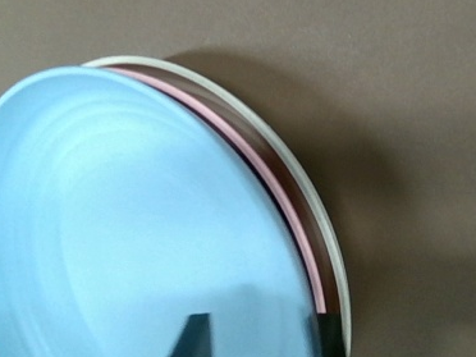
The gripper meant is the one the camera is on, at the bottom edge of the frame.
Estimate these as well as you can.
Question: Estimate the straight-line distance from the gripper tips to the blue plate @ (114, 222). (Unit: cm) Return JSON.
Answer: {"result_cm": 9.3}

